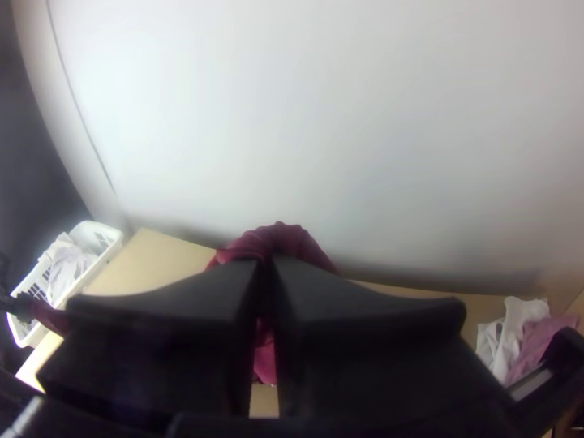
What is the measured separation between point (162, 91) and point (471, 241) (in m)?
0.86

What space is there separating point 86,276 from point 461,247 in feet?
3.36

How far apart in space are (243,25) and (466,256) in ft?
2.37

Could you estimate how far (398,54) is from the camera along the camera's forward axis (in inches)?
15.05

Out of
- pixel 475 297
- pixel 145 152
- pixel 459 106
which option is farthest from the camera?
pixel 145 152

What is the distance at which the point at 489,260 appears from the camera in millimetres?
572

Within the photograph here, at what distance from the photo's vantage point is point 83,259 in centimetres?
81.9

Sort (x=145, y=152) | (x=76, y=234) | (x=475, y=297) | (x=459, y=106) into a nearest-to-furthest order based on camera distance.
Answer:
(x=459, y=106) → (x=475, y=297) → (x=145, y=152) → (x=76, y=234)

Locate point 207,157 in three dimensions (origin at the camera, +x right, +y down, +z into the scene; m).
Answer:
(-0.225, -0.161, 0.704)

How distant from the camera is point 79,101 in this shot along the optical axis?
788 mm

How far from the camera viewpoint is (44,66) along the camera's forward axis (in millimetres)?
739

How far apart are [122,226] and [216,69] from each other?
1.10 m

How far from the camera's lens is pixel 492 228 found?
1.696ft

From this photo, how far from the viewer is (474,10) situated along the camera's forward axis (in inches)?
10.84

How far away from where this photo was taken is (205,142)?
673mm

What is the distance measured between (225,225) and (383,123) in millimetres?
579

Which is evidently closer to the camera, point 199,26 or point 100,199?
point 199,26

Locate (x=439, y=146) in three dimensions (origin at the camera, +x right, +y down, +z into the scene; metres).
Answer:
(0.280, -0.127, 0.459)

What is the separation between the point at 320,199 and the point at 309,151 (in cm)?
12.5

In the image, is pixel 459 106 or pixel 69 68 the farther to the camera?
pixel 69 68

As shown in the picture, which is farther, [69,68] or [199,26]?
[69,68]

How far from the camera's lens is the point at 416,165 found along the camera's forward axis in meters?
0.50

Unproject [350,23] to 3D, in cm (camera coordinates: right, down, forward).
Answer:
(10.7, -32.0, 37.5)
